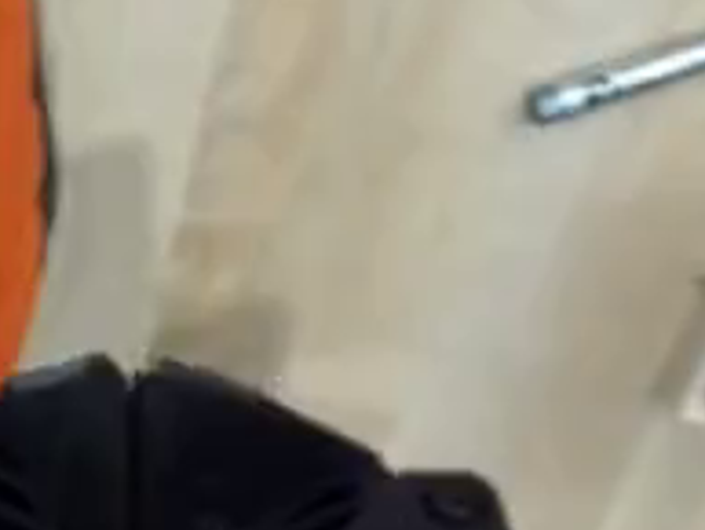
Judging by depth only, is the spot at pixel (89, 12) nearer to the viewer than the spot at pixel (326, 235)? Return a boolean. True
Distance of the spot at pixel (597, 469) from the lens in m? 0.485 meters.
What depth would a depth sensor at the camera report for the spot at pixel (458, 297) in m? 0.436 meters.
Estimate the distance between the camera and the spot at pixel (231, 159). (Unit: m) 0.389 meters.
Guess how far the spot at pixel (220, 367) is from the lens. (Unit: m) 0.415 meters.
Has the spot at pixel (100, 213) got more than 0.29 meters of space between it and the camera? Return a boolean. True
